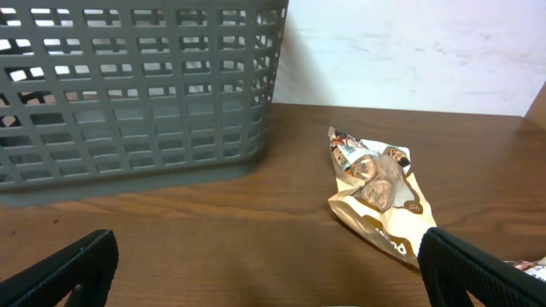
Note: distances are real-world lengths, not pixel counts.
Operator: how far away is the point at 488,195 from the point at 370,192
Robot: 19.1 centimeters.
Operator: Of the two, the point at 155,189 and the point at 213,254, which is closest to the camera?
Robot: The point at 213,254.
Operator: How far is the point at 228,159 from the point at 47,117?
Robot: 19.4 centimeters.
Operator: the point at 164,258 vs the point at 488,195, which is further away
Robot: The point at 488,195.
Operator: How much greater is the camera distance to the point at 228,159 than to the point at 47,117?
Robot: 8.9 centimeters.
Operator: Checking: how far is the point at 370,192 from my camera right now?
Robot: 33.4 centimeters.
